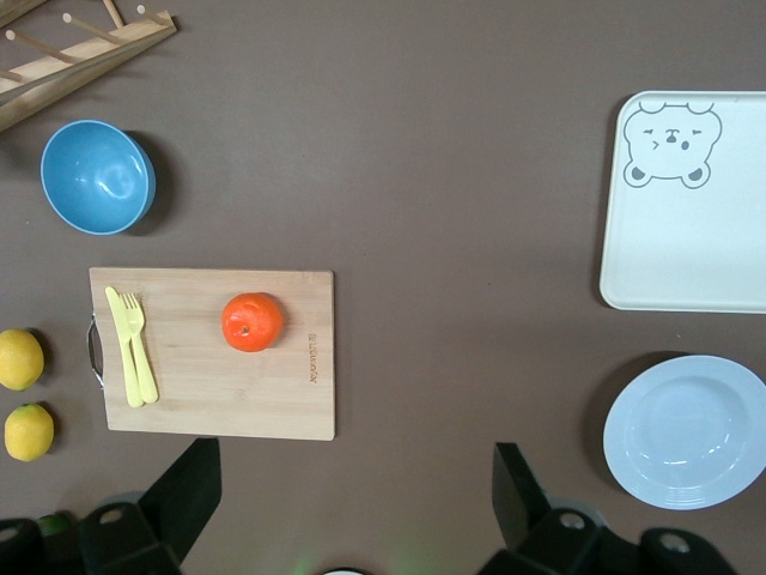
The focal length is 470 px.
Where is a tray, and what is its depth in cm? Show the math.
Position in the image: (685, 238)
Endpoints: (682, 310), (685, 92)
Size in the image = sqrt((685 - 682)^2 + (310 - 92)^2) = 218 px
Real size: about 26.8 cm
Distance from the camera = focal length * real size / size in the image = 470 * 26.8 / 218 = 57.8 cm
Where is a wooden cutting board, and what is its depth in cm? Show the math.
Position in the image: (219, 389)
Endpoints: (103, 352), (333, 355)
Size in the image = sqrt((333 - 103)^2 + (355 - 352)^2) = 230 px
Real size: about 32.3 cm
Distance from the camera = focal length * real size / size in the image = 470 * 32.3 / 230 = 66.0 cm
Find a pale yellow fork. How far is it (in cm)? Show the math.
Position in the image: (134, 314)
Endpoints: (130, 293), (151, 401)
Size in the image = sqrt((151 - 130)^2 + (401 - 293)^2) = 110 px
Real size: about 15.4 cm
Distance from the camera = focal length * real size / size in the image = 470 * 15.4 / 110 = 65.8 cm
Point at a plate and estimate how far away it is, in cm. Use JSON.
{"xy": [685, 431], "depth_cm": 62.7}
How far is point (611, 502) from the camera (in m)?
0.66
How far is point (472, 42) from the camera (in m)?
0.55
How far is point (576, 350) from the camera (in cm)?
62.0
